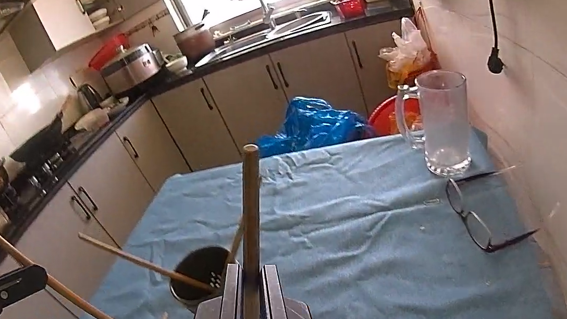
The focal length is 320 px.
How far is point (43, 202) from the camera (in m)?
1.021
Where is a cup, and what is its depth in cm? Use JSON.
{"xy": [438, 111], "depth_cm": 38.8}
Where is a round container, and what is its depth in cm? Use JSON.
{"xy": [204, 264], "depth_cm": 37.7}
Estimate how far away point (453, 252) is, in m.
0.335
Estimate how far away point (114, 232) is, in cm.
133.8
